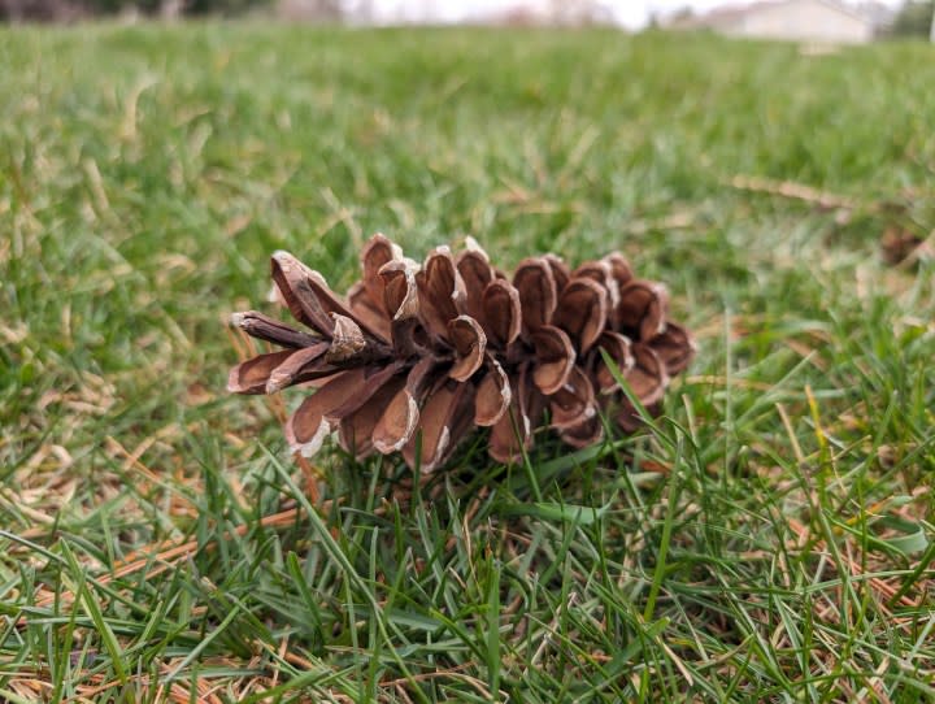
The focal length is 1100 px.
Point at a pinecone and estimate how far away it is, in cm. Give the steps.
Pixel: (462, 352)
Opposite edges: (233, 372), (692, 344)
Apparent size = √((692 - 233)² + (372 - 344)²) = 460 px
Physical size ≈ 11.3 cm
Distance = focal length × physical size / apparent size = 1100 × 11.3 / 460 = 27.0 cm
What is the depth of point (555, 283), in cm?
28.4
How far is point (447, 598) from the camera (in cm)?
25.2
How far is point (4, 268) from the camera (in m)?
0.358
